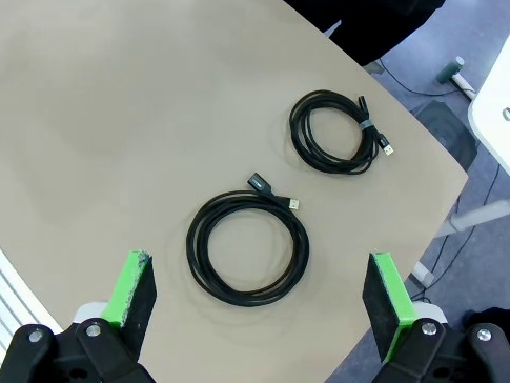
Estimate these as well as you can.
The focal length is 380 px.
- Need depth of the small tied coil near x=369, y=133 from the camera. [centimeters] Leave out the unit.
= 54.9
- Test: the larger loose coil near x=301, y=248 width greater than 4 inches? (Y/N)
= Y
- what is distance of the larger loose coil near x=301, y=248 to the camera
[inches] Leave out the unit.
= 18.8
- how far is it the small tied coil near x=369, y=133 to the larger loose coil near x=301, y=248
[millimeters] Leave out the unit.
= 206
